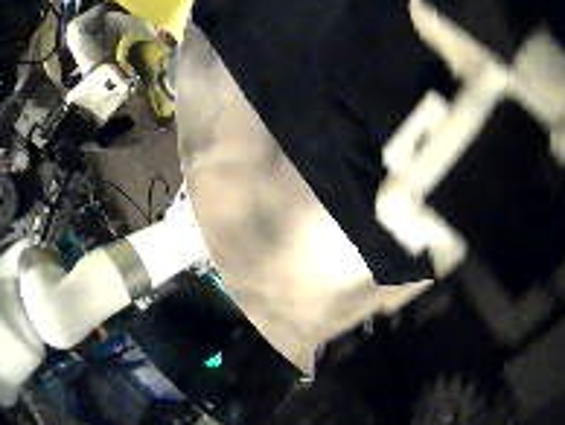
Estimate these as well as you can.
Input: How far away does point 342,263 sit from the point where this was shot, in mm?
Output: roughly 197 mm
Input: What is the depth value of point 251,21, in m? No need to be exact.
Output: roughly 0.13 m
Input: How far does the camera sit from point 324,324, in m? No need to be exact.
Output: roughly 0.25 m
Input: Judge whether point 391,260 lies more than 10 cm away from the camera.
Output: yep
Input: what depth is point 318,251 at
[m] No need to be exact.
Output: roughly 0.20 m
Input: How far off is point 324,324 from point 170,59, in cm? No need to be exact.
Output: roughly 149 cm
